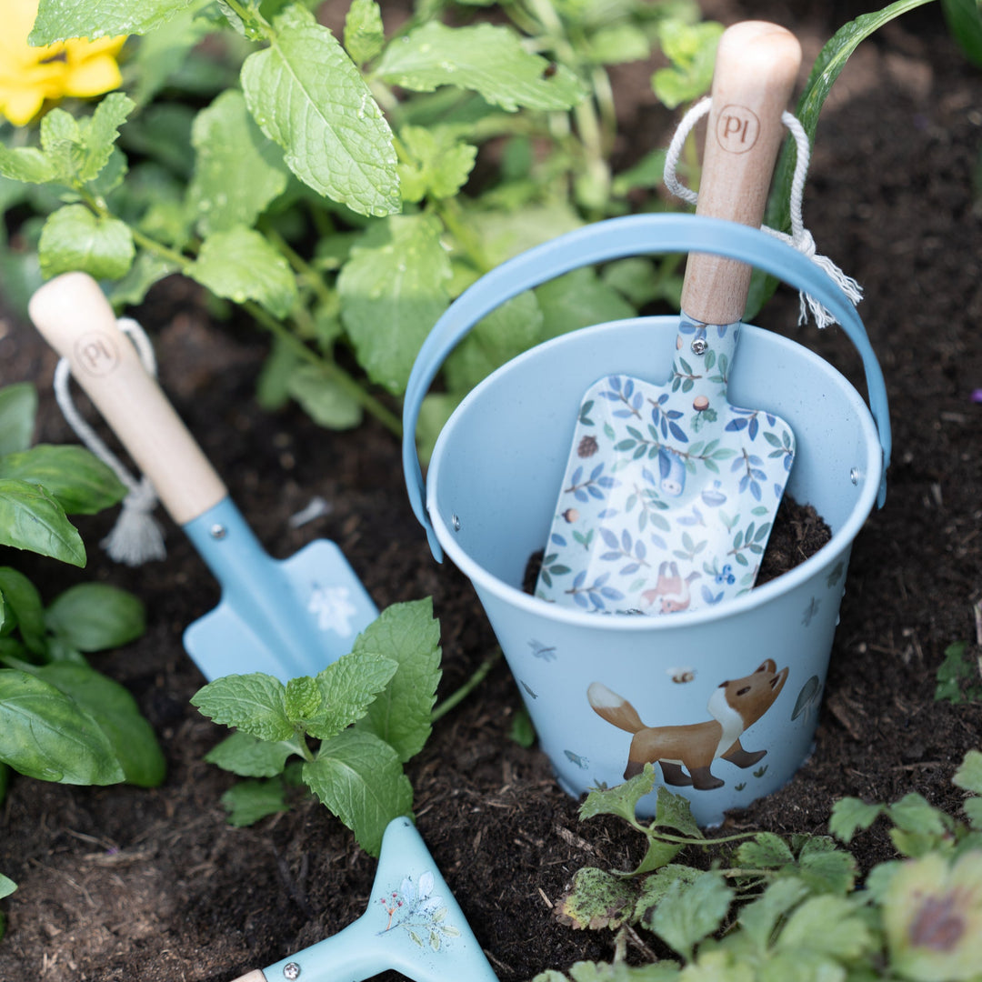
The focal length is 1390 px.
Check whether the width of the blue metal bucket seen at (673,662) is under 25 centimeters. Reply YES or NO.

YES.

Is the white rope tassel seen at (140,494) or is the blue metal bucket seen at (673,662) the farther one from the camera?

The white rope tassel.

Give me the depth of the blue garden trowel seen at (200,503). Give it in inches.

Around 22.8 inches.

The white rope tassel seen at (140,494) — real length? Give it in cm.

Around 10.6 centimeters.

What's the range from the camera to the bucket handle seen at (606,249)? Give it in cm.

Around 41.2 centimeters.

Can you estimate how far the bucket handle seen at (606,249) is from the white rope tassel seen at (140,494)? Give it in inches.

Around 10.8 inches.

